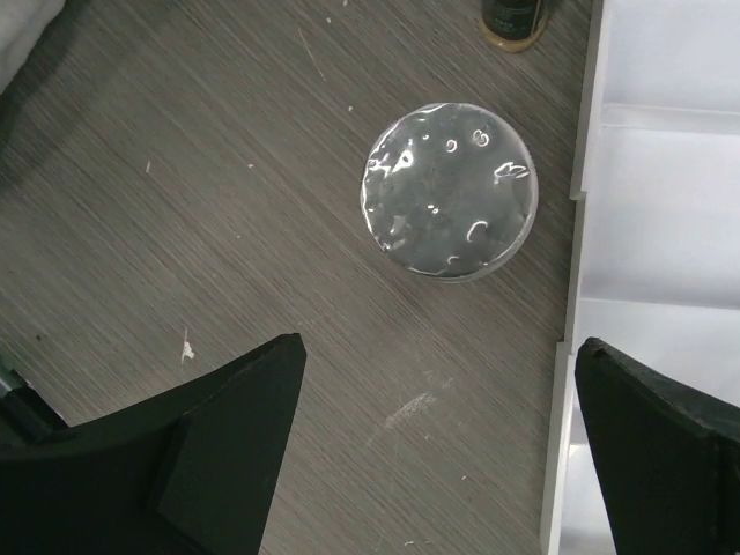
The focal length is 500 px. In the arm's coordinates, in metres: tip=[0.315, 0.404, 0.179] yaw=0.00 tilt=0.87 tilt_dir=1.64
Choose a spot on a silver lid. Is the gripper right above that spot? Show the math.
Silver lid: pixel (449, 197)
Where the gripper would land: (460, 312)
Offset right in the picture: about 0.004 m
Offset up in the picture: about 0.045 m
Picture right, in the arm's axes = (cos(yaw), sin(yaw)) = (cos(0.00), sin(0.00)) = (1.000, 0.000)
Picture up, in the arm's axes = (-sin(yaw), cos(yaw)) = (0.000, 1.000)
Move = offset right * picture right + offset up * picture up = 0.004 * (1.000, 0.000) + 0.045 * (0.000, 1.000) = (0.004, 0.045) m
New position = tip + move = (0.315, 0.404) + (0.004, 0.045) = (0.319, 0.449) m
Distance to move = sqrt(0.004^2 + 0.045^2) = 0.045 m
Lined up (within 0.02 m)? 0.045 >= 0.02, so no
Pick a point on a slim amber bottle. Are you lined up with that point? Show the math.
Slim amber bottle: pixel (524, 26)
Where the gripper would land: (460, 312)
Offset right in the picture: about 0.037 m
Offset up in the picture: about 0.154 m
Picture right, in the arm's axes = (cos(yaw), sin(yaw)) = (cos(0.00), sin(0.00)) = (1.000, 0.000)
Picture up, in the arm's axes = (-sin(yaw), cos(yaw)) = (0.000, 1.000)
Move = offset right * picture right + offset up * picture up = 0.037 * (1.000, 0.000) + 0.154 * (0.000, 1.000) = (0.037, 0.154) m
New position = tip + move = (0.315, 0.404) + (0.037, 0.154) = (0.352, 0.558) m
Distance to move = sqrt(0.037^2 + 0.154^2) = 0.158 m
Lined up (within 0.02 m)? 0.158 >= 0.02, so no
